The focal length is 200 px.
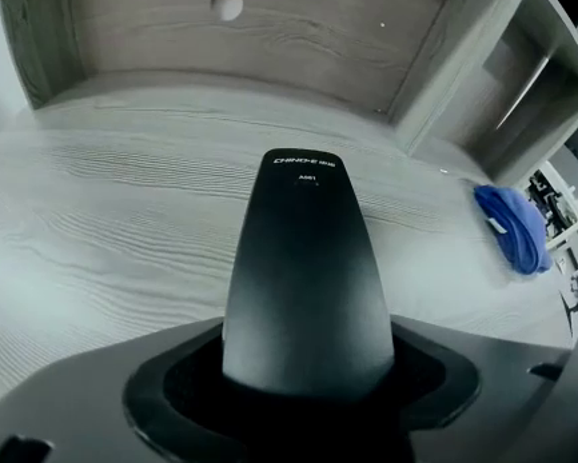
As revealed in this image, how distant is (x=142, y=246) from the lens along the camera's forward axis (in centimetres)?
11.4

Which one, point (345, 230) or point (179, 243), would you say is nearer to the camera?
point (345, 230)

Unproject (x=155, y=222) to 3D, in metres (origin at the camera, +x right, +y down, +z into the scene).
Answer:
(-0.090, -0.005, 0.124)

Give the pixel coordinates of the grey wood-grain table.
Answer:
[79,222]

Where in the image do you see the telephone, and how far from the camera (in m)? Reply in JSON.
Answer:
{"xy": [307, 272], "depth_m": 0.082}

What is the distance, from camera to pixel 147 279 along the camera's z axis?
105mm

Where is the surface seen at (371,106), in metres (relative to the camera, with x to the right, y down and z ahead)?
(0.144, -0.221, 0.298)

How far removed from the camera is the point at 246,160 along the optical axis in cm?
16.9

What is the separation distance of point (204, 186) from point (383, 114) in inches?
12.95

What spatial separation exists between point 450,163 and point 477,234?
0.150 metres

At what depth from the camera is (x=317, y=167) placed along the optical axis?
0.111 metres

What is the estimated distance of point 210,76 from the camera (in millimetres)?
256

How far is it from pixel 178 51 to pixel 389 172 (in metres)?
0.371

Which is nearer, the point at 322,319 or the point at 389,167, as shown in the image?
the point at 322,319

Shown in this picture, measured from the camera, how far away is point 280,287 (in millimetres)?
79

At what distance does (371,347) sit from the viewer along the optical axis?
6.7cm

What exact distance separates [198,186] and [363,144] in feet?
0.633

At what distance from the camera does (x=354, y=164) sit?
0.643 ft

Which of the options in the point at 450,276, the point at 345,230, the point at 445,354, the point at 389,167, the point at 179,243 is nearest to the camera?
the point at 445,354
